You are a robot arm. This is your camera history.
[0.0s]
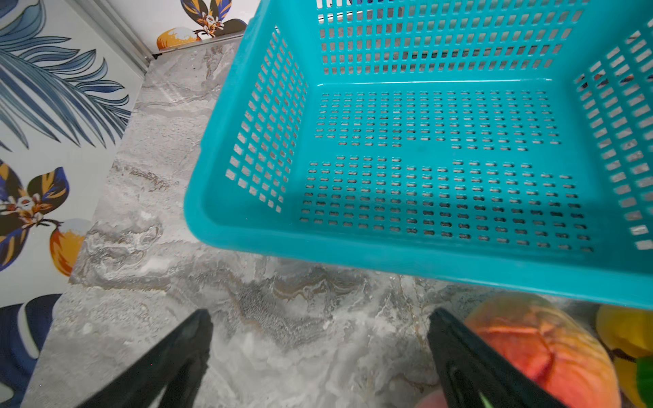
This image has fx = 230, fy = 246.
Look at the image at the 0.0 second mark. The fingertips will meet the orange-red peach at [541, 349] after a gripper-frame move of 0.117 m to the right, 0.037 m down and 0.011 m forward.
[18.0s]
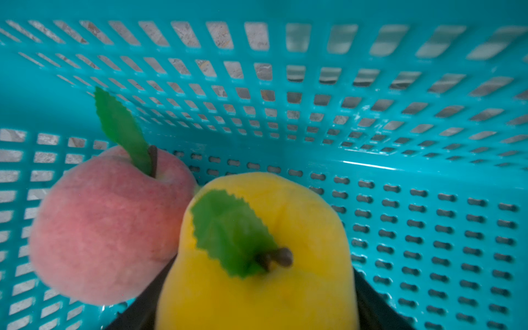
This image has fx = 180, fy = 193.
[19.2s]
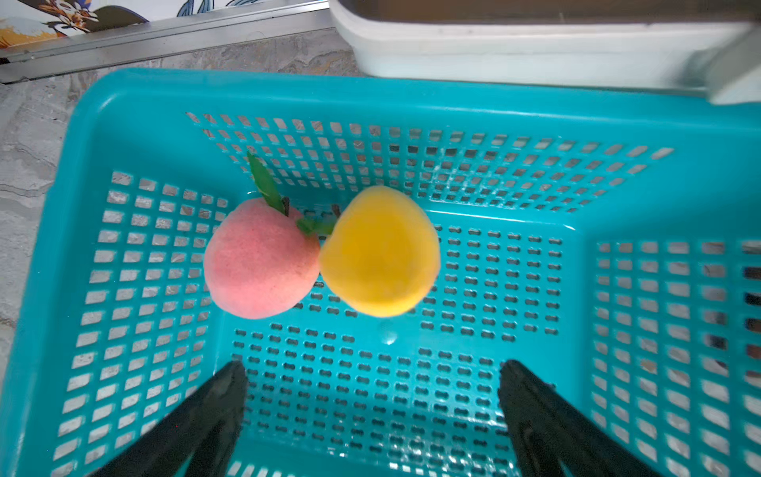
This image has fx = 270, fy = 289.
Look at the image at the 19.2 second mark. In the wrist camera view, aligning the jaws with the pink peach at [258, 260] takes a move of 0.067 m to the left and 0.001 m up.
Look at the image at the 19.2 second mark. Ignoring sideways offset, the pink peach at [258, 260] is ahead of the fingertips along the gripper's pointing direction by 0.068 m.
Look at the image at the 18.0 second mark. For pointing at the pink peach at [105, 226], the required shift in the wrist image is up.
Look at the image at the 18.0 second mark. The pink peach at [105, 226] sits 0.075 m from the camera.
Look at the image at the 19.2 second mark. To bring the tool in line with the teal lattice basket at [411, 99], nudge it right.
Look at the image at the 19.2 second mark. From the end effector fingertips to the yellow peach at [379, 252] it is 0.057 m.
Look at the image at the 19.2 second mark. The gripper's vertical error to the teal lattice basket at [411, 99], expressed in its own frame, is 0.081 m up.
